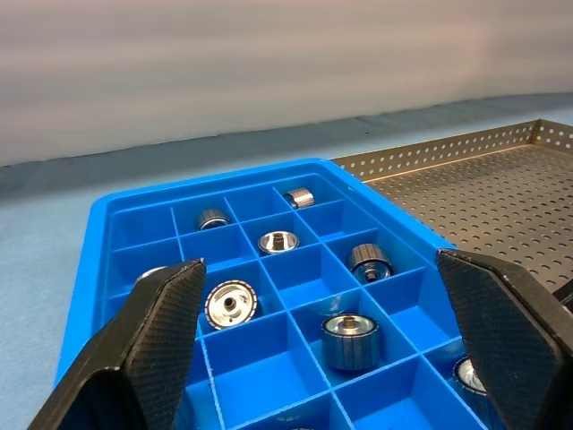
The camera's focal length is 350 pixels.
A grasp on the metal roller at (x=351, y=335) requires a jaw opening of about 3.2 cm.
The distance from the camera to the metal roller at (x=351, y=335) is 19.7 cm.
